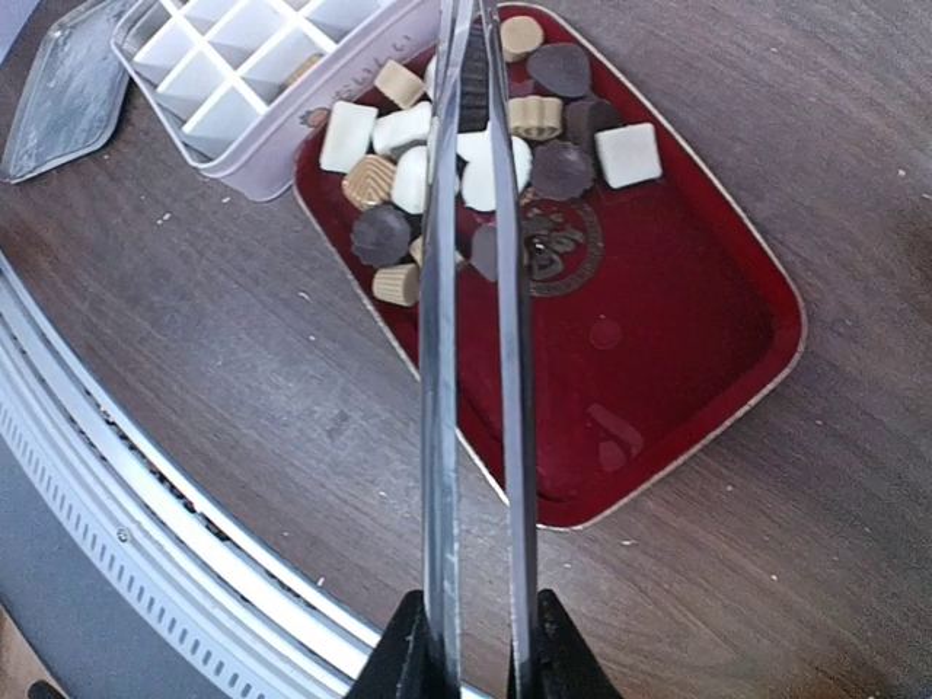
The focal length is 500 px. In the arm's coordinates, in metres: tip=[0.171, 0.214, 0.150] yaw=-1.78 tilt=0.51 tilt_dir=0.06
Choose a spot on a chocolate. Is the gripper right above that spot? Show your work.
Chocolate: pixel (558, 66)
Going straight down, the gripper lands at: (481, 610)
Offset right in the picture ≈ 0.026 m
Offset up in the picture ≈ 0.203 m
Picture right, in the arm's axes = (cos(yaw), sin(yaw)) = (cos(-1.78), sin(-1.78)) = (-0.208, -0.978)
Picture up, in the arm's axes = (-sin(yaw), cos(yaw)) = (0.978, -0.208)
Move = offset right × picture right + offset up × picture up = 0.026 × (-0.208, -0.978) + 0.203 × (0.978, -0.208) = (0.193, -0.068) m
Target = tip + move = (0.171, 0.214) + (0.193, -0.068) = (0.364, 0.146) m
Length of the move = √(0.193² + (-0.068)²) = 0.205 m
Lined up (within 0.02 m)? 0.205 ≥ 0.02, so no
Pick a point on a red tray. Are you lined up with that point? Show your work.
Red tray: pixel (685, 326)
Going straight down, the gripper lands at: (481, 610)
Offset right in the picture ≈ 0.081 m
Offset up in the picture ≈ 0.072 m
Picture right, in the arm's axes = (cos(yaw), sin(yaw)) = (cos(-1.78), sin(-1.78)) = (-0.208, -0.978)
Picture up, in the arm's axes = (-sin(yaw), cos(yaw)) = (0.978, -0.208)
Move = offset right × picture right + offset up × picture up = 0.081 × (-0.208, -0.978) + 0.072 × (0.978, -0.208) = (0.054, -0.094) m
Target = tip + move = (0.171, 0.214) + (0.054, -0.094) = (0.225, 0.120) m
Length of the move = √(0.054² + (-0.094)²) = 0.108 m
Lined up (within 0.02 m)? 0.108 ≥ 0.02, so no
